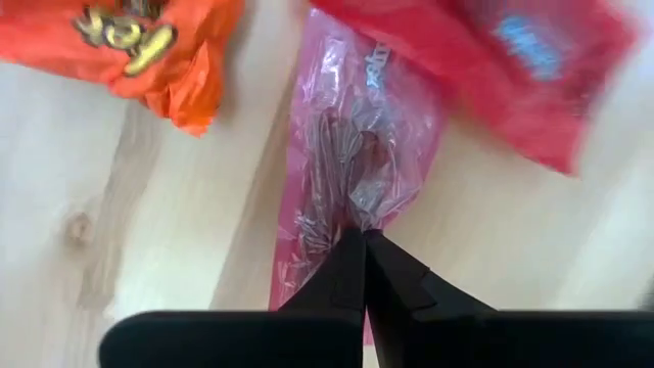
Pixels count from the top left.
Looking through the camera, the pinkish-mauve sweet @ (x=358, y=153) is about 11.3 cm away.
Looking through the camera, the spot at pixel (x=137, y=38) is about 8.8 cm away.
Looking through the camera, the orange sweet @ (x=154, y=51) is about 8.7 cm away.
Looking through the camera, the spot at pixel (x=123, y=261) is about 12.5 cm away.
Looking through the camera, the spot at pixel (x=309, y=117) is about 11.1 cm away.
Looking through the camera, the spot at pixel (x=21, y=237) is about 11.9 cm away.
